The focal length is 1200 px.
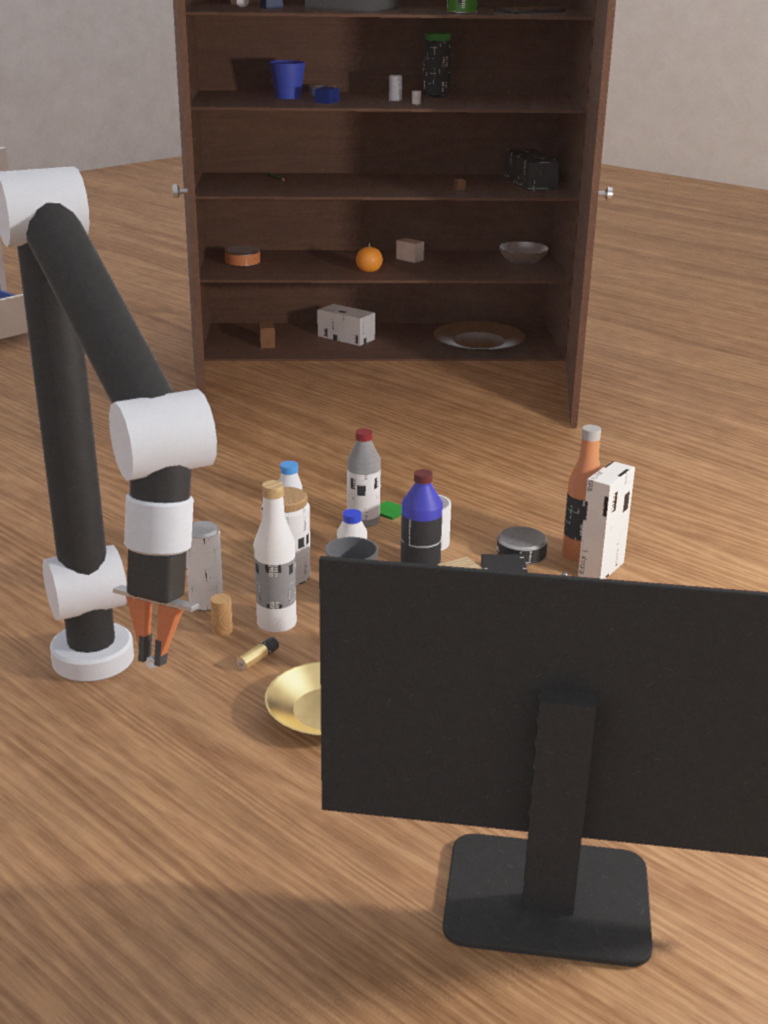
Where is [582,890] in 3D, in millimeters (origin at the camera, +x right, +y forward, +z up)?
(218, 1324, -416)

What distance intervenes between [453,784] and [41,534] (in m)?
1.086

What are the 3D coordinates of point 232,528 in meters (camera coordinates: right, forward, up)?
(-0.267, 2.120, -0.029)

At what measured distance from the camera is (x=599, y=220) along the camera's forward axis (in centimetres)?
437.4

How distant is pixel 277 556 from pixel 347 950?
64.8cm

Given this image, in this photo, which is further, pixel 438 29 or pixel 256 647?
pixel 438 29

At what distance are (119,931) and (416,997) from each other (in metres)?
0.323

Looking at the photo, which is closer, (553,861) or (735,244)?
(553,861)

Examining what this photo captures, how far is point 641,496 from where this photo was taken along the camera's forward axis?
226.4 centimetres

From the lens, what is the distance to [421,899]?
132.2 centimetres

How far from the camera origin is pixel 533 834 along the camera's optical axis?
125.0 cm

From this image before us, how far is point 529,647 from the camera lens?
118.3 cm

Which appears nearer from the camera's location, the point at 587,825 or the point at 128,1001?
the point at 128,1001

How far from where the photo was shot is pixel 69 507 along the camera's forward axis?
159.6 centimetres

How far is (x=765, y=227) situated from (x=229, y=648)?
3237 mm

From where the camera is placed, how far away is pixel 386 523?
7.042ft

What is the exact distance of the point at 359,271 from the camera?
292.1cm
